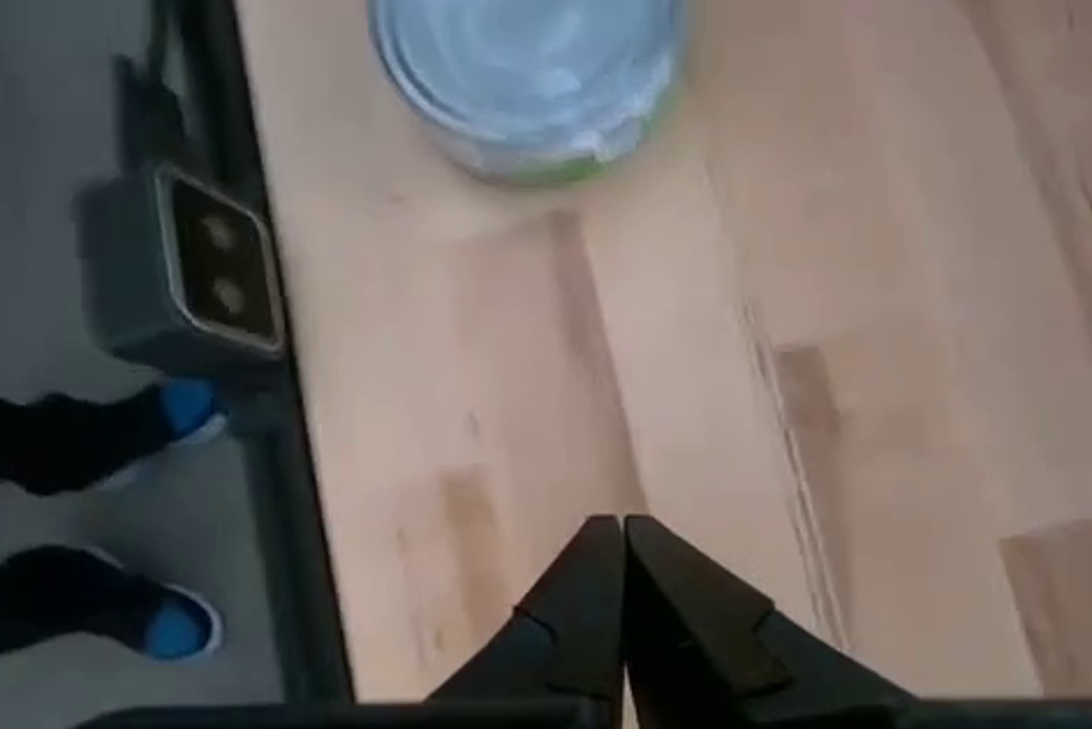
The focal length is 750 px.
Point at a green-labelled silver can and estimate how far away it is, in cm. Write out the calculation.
Location: (535, 79)
Edges: (401, 92), (669, 92)
Apparent size = 669 - 401 = 268 px
Real size: about 7.3 cm
Depth = focal length * real size / apparent size = 750 * 7.3 / 268 = 20.4 cm
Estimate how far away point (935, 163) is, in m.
0.209
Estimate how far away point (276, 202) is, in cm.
23.9
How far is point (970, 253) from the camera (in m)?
0.206
